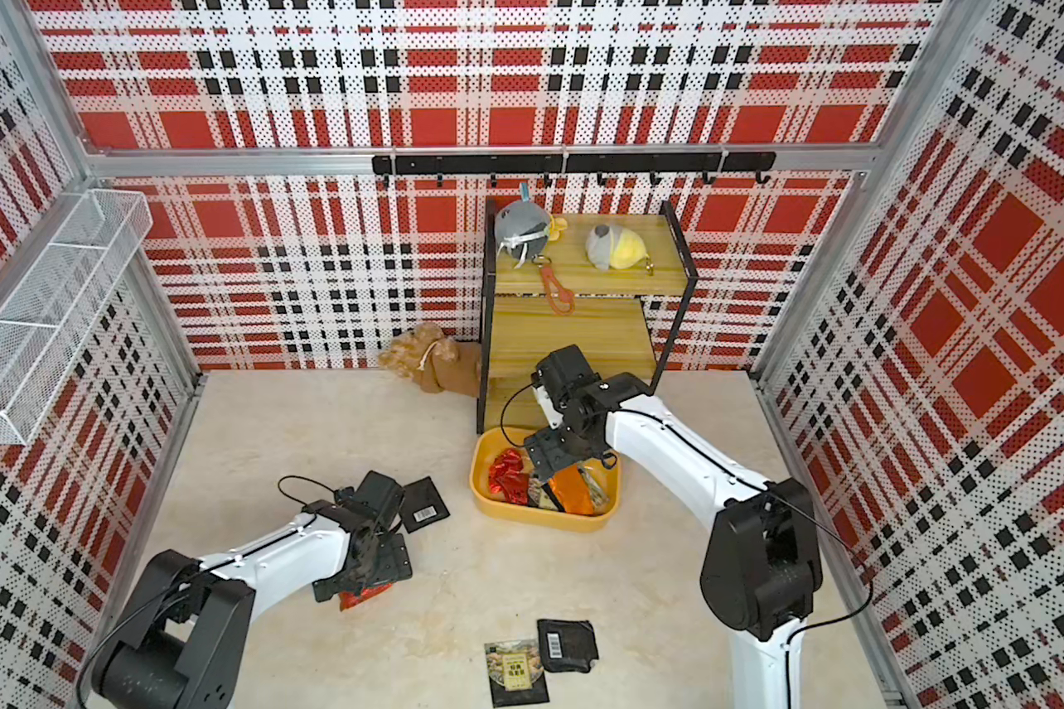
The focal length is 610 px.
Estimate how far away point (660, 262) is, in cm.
91.0
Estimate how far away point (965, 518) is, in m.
0.795
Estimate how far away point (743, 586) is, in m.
0.536
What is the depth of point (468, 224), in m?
1.035
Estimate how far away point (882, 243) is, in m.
0.947
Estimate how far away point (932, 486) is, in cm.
85.2
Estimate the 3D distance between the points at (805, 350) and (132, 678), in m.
1.198
